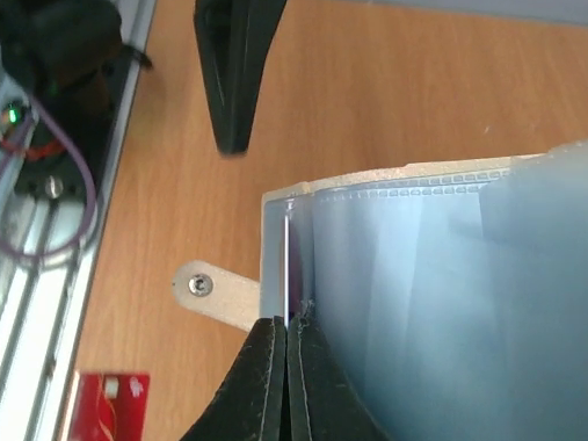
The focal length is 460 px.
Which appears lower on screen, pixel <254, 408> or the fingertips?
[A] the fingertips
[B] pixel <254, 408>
[B]
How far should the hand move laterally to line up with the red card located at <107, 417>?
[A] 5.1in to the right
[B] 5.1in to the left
[B]
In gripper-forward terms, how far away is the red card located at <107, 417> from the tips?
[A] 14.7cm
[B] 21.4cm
[A]
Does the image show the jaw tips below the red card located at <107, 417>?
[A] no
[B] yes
[A]
